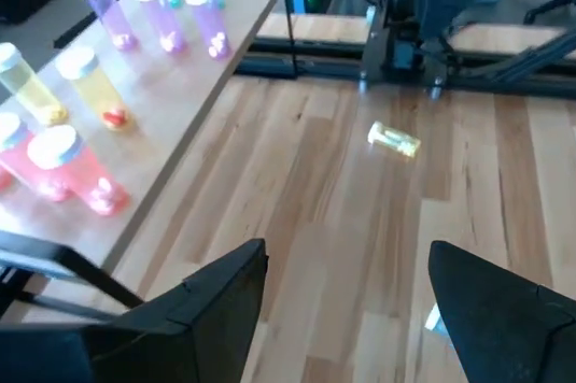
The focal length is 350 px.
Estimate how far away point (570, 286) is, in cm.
33.1
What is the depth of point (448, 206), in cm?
39.3
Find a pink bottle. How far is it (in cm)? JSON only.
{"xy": [60, 155], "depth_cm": 19.8}
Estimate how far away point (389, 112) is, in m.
0.489
